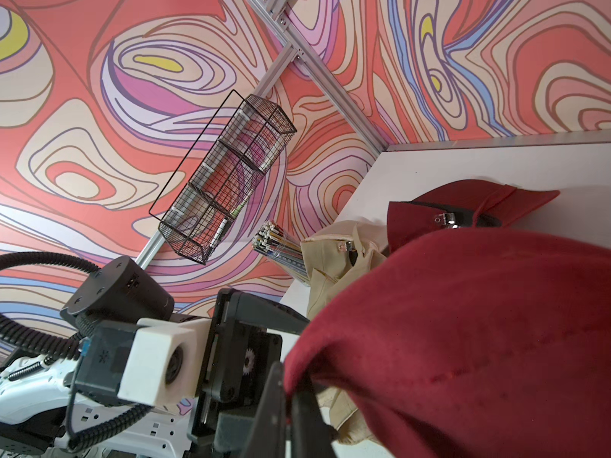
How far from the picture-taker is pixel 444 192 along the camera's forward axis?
47.0 centimetres

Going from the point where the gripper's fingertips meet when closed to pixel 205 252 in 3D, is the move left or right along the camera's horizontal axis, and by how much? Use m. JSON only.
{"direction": "left", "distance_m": 0.228}

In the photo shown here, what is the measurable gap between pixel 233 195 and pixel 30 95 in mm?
448

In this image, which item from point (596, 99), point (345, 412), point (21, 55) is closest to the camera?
point (345, 412)

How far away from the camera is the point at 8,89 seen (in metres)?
0.482

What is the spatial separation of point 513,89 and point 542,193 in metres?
0.184

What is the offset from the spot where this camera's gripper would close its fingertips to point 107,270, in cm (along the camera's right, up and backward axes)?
(-16.7, 1.7, -11.7)

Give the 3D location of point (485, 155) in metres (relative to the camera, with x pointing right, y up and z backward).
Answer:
(0.344, 0.132, -0.514)

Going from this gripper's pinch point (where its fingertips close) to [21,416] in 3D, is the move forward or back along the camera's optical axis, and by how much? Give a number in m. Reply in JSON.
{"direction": "forward", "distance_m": 0.211}

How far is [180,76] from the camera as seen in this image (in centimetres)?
59.3

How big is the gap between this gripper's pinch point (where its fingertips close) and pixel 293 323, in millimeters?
95

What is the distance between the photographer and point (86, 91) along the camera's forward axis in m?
0.530

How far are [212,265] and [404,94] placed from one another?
641 mm

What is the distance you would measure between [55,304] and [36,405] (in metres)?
0.399

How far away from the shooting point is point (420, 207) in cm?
45.7

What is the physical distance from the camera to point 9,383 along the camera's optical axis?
29.0 cm

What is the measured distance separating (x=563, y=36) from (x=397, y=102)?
31.2cm

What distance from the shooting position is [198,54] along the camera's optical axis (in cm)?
59.9

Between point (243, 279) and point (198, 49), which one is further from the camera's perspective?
point (243, 279)

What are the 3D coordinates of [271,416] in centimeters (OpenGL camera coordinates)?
(-0.9, -4.6, -6.7)

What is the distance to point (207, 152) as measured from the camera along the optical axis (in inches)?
24.47

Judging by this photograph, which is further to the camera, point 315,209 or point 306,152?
point 315,209

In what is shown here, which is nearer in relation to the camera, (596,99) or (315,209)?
(596,99)

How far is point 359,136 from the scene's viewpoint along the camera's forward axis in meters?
0.803

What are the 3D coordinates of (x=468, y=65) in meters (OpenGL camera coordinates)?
(0.280, 0.264, -0.460)

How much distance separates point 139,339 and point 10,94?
69.3 cm

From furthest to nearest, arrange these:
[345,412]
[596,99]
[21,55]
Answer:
[21,55]
[596,99]
[345,412]
